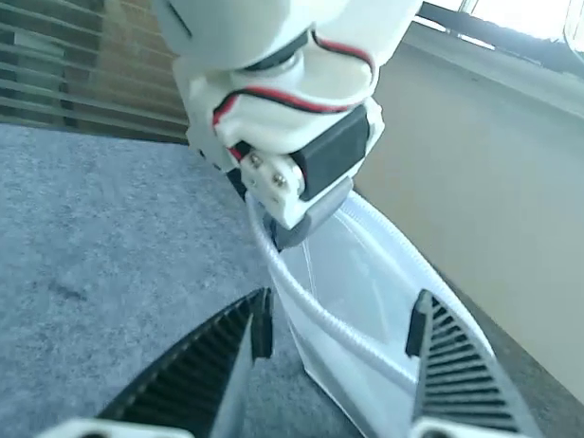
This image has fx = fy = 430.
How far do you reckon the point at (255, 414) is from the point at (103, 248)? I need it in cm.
roughly 20 cm
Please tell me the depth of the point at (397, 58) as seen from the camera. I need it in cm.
roughly 67 cm
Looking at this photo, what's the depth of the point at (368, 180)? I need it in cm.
roughly 72 cm
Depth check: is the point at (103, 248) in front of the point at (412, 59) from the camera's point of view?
yep
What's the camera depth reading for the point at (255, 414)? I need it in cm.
roughly 30 cm
